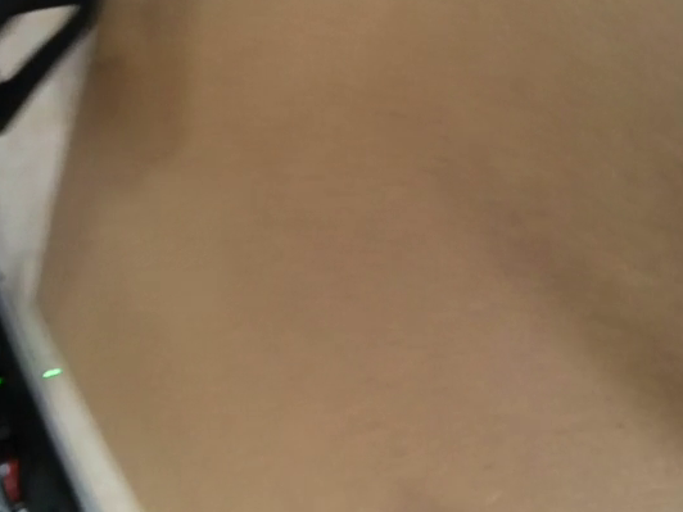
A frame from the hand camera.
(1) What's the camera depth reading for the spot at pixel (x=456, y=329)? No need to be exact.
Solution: 15 centimetres
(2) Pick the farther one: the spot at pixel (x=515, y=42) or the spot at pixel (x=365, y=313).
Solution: The spot at pixel (x=365, y=313)
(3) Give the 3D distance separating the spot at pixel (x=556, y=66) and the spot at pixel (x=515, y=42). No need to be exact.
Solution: 1 centimetre
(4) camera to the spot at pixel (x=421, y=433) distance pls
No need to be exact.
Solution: 16 centimetres
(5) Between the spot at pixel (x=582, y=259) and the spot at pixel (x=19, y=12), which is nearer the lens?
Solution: The spot at pixel (x=582, y=259)
